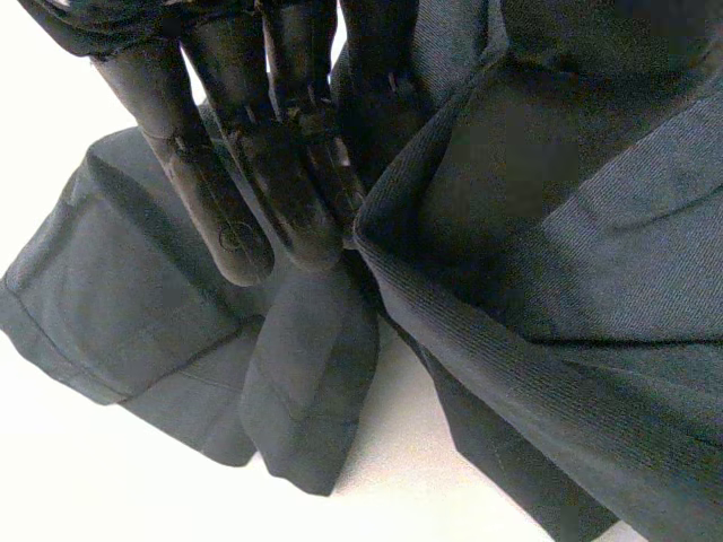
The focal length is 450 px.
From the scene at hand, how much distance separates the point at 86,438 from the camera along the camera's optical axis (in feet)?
0.752

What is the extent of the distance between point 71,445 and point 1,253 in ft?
0.698

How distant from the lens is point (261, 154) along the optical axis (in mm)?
123

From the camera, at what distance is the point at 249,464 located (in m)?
0.200

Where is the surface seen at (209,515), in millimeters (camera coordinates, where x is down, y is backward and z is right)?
(104, -191, -66)

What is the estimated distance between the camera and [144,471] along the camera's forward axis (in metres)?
0.211

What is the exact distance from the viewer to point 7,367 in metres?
0.274

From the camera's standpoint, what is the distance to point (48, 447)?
0.233m

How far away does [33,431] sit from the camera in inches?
9.52

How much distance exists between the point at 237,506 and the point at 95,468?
0.084 meters

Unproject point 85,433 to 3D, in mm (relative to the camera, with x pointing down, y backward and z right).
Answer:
(84, -232, -146)

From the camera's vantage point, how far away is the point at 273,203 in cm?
12.4

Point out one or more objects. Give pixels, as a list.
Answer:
- ribbed hem (475, 328)
- cloth (114, 294)
